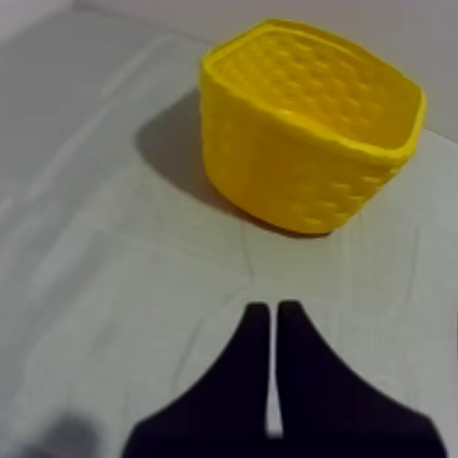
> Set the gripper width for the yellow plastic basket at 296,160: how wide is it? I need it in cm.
about 16.9 centimetres
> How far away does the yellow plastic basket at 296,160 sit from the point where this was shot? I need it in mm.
about 356 millimetres
